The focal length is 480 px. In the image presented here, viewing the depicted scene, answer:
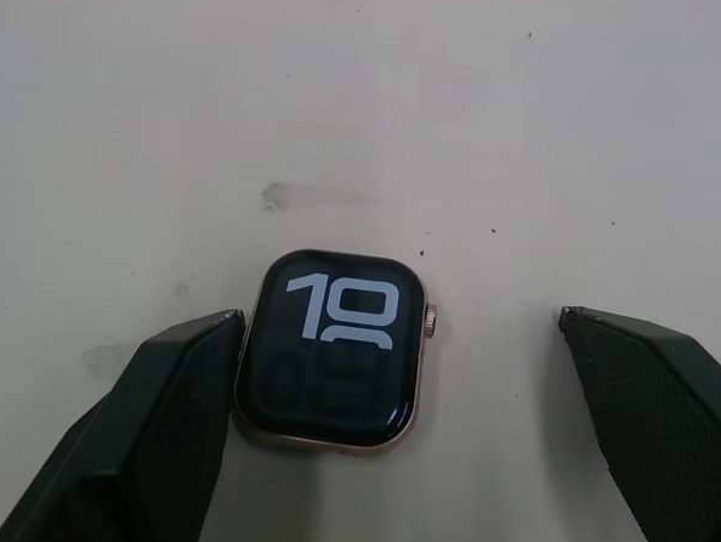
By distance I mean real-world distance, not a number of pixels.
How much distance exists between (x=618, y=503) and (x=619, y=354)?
0.115 feet

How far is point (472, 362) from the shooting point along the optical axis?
104mm

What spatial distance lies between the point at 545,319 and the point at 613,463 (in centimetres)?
3.6

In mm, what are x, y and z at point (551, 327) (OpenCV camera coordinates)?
(44, 13, 109)

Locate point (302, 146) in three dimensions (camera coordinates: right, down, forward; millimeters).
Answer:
(-16, -35, 136)

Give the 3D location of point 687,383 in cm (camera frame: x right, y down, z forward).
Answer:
(4.5, 1.5, 6.5)

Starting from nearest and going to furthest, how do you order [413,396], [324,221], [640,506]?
[640,506] < [413,396] < [324,221]

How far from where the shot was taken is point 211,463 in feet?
0.249

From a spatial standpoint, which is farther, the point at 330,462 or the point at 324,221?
the point at 324,221

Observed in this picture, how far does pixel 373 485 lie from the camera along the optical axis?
94 mm

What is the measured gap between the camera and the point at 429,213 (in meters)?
0.123

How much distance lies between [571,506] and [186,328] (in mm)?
81

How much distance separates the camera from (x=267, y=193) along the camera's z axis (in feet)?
0.418

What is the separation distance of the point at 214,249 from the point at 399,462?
0.066 m

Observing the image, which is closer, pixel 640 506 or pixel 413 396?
pixel 640 506

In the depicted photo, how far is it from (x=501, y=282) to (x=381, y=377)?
0.039 m

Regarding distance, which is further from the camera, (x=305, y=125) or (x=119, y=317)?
(x=305, y=125)

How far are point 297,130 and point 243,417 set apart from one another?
84mm

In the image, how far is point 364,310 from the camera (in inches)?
3.95

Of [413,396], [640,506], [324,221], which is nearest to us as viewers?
[640,506]

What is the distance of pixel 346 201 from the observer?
12.6cm

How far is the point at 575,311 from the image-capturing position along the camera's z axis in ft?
0.321

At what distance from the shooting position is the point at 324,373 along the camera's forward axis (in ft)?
0.308
